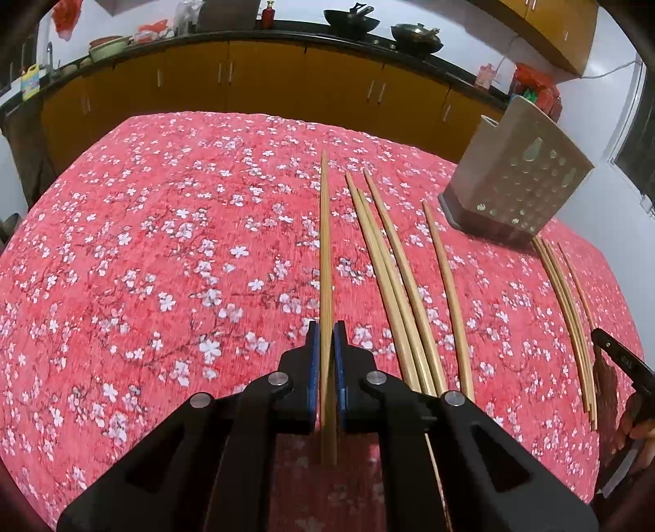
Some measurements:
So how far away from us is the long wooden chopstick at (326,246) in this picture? About 169 millimetres
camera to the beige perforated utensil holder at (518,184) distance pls About 173 millimetres
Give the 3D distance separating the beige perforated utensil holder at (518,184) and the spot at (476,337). About 145 millimetres
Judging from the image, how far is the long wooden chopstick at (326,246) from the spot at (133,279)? About 129 millimetres
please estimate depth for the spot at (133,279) About 122 millimetres
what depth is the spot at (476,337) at About 149 millimetres
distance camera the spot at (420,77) About 951 millimetres
